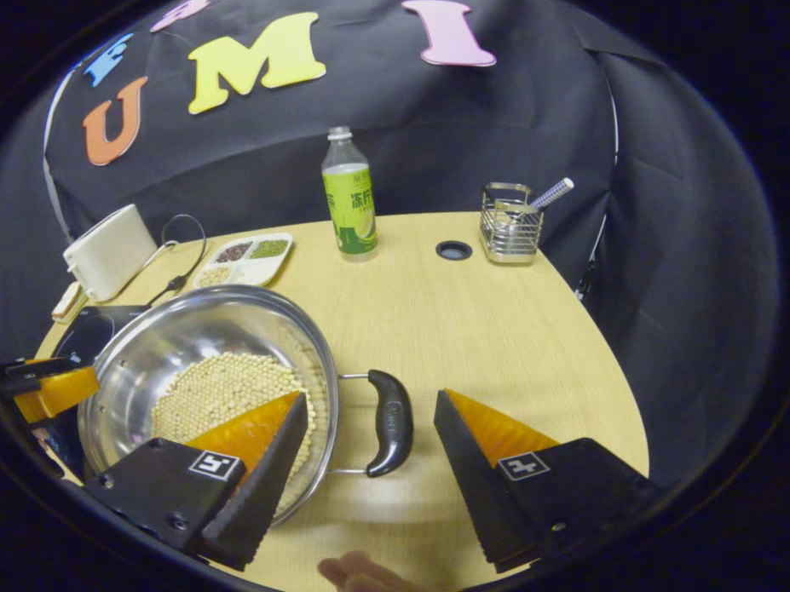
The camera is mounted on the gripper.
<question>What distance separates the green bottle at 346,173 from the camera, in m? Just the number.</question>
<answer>0.308</answer>
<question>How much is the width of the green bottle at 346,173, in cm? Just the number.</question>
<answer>5.9</answer>
